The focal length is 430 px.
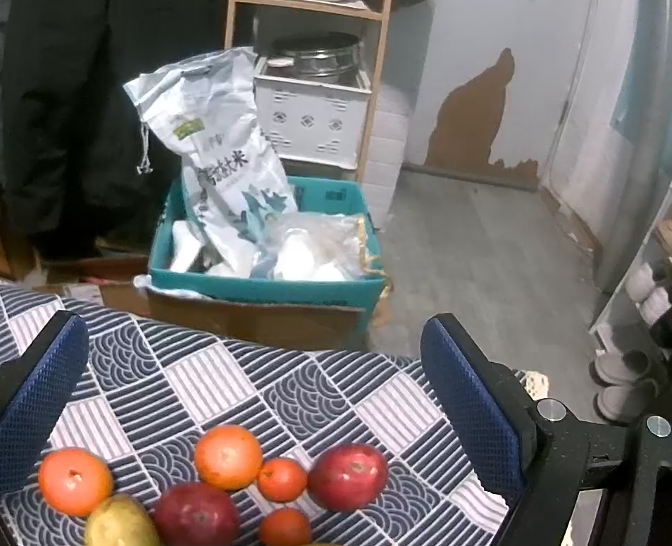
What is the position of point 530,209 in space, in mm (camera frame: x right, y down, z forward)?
(823, -231, 1688)

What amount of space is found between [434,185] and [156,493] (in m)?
1.558

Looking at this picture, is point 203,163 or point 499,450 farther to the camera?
point 203,163

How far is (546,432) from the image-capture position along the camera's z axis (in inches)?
3.02

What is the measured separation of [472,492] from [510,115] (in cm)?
157.7

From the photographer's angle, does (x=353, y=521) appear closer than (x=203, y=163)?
Yes

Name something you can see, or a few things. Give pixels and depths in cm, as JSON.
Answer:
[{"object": "teal crate", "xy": [268, 288], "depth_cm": 61.4}, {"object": "yellow-green mango", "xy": [123, 538], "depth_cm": 26.1}]

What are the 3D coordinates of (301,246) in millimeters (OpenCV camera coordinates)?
(-52, -40, 664)

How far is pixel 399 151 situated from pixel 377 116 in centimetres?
12.3

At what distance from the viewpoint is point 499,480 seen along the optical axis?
0.260 ft

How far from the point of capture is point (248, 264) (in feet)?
2.164

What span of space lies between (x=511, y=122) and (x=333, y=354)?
1513 mm

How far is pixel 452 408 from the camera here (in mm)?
102

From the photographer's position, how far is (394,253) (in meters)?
1.327

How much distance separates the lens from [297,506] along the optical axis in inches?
14.85

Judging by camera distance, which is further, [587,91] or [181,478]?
[587,91]

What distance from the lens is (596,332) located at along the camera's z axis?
1.163 metres

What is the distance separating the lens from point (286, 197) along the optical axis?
753 millimetres
